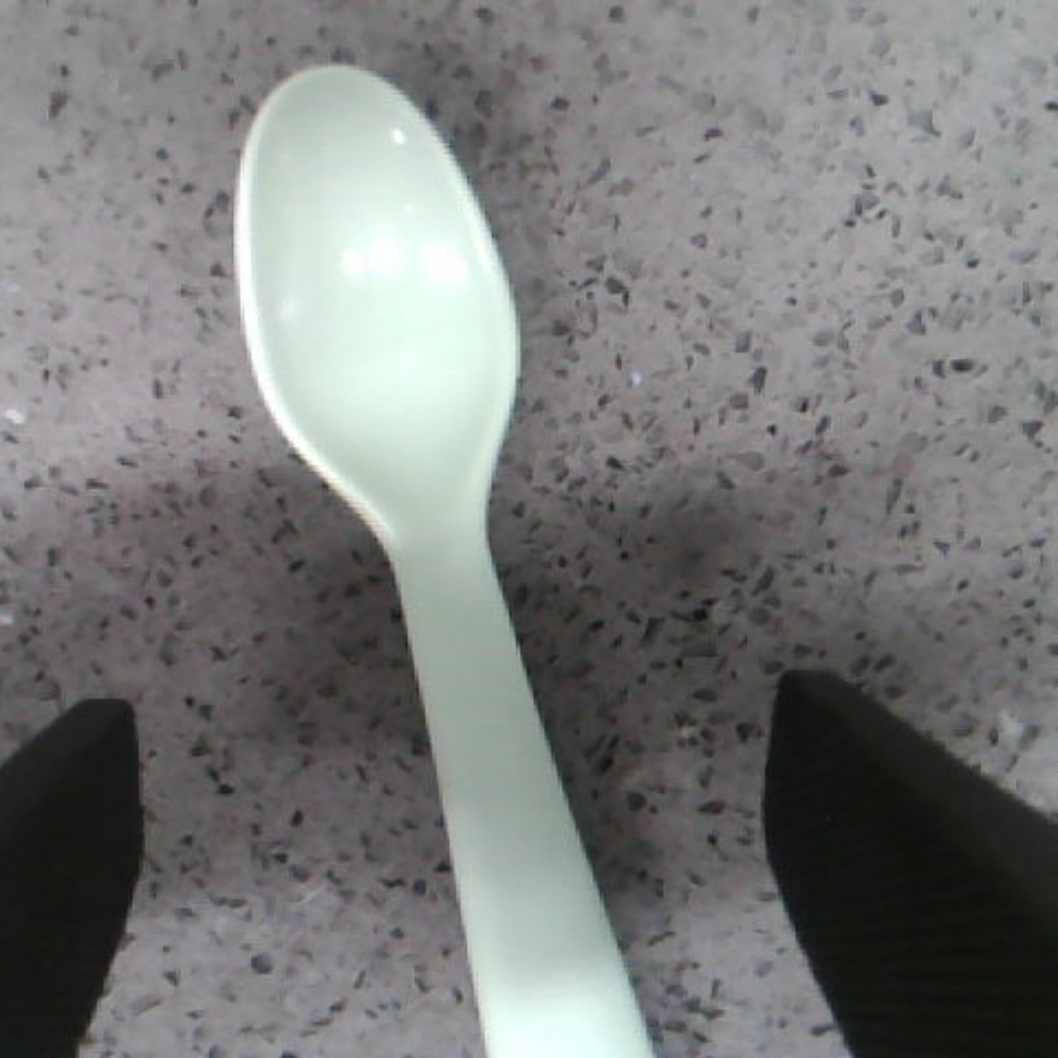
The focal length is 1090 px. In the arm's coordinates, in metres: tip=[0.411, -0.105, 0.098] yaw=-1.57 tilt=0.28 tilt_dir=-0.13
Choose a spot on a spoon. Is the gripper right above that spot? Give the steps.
Spoon: at (373, 285)
Spot straight below the gripper: (441, 704)
Gap right in the image ≈ -0.009 m
Gap up in the image ≈ 0.053 m
Image right, in the arm's axes = (cos(yaw), sin(yaw)) = (cos(-1.57), sin(-1.57)) = (0.001, -1.000)
Image up, in the arm's axes = (-sin(yaw), cos(yaw)) = (1.000, 0.001)
Move = gap right × image right + gap up × image up = -0.009 × (0.001, -1.000) + 0.053 × (1.000, 0.001) = (0.053, 0.009) m
Goal = tip + move = (0.411, -0.105) + (0.053, 0.009) = (0.464, -0.096) m
Distance to move = √(0.053² + 0.009²) = 0.054 m
Lined up (within 0.02 m)? 0.054 ≥ 0.02, so no
